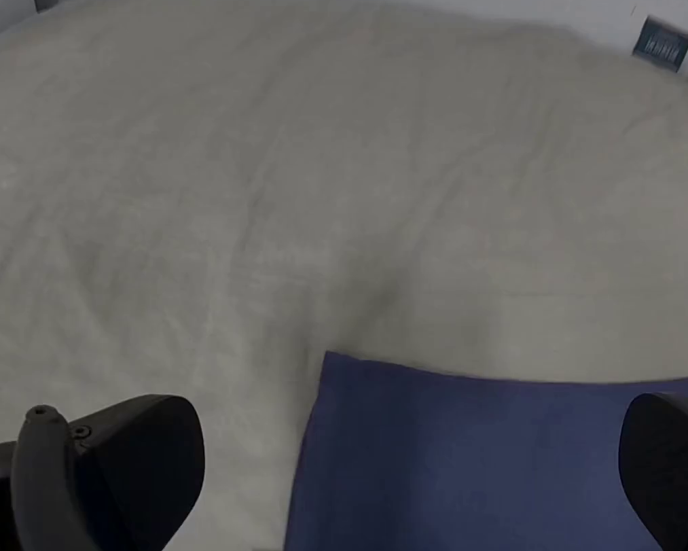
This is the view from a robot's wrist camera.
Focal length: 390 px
The estimated depth of the spot at column 605, row 398 from the camera is 9 inches.
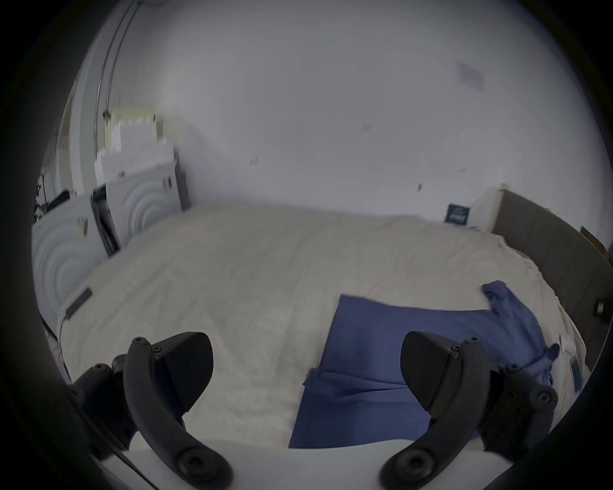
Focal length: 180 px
The estimated depth of the spot at column 397, row 212 from the camera is 38 inches.
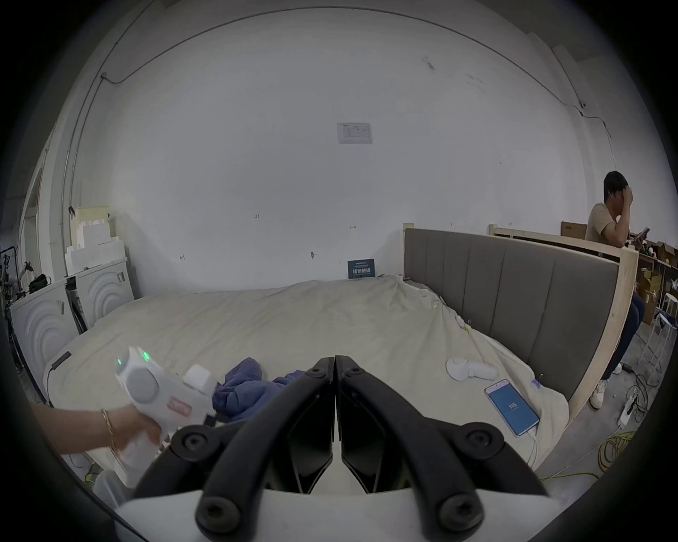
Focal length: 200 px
The estimated depth of the spot at column 441, row 225 from the camera is 51 inches.
